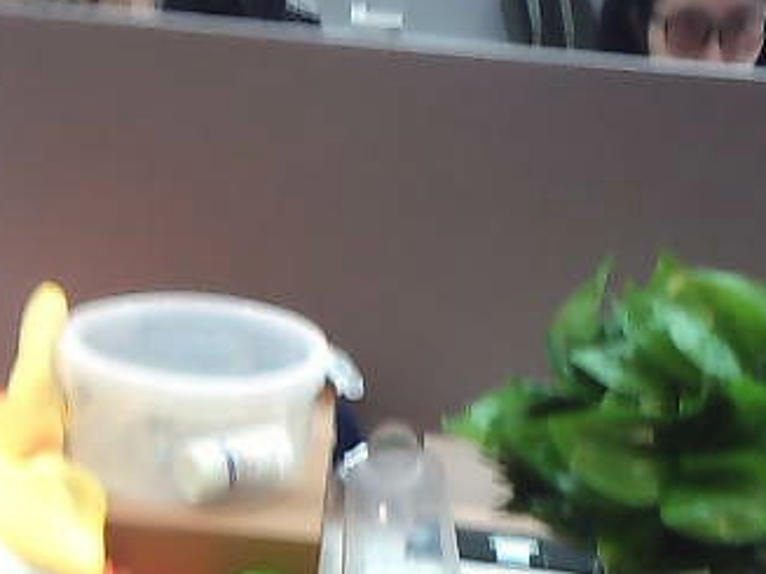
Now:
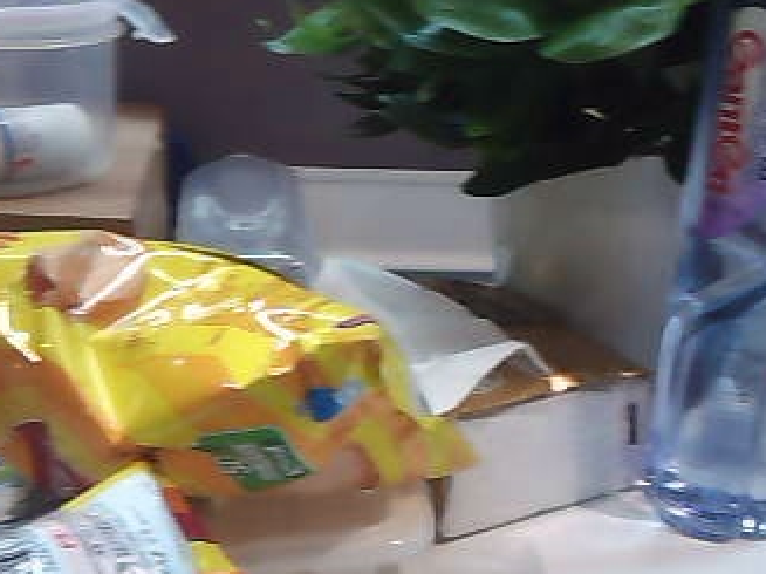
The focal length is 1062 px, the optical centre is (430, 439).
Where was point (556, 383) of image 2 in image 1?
out of view
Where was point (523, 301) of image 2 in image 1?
out of view
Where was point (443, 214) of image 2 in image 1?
hidden
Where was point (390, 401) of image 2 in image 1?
out of view
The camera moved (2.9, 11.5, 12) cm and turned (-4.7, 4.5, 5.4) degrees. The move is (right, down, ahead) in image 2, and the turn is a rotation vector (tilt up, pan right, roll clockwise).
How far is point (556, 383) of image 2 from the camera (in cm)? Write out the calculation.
Match in image 1: out of view, so can't triangulate
Depth by eye ~ 41.5 cm
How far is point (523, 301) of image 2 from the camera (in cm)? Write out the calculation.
Match in image 1: out of view, so can't triangulate
Depth by eye ~ 48.6 cm
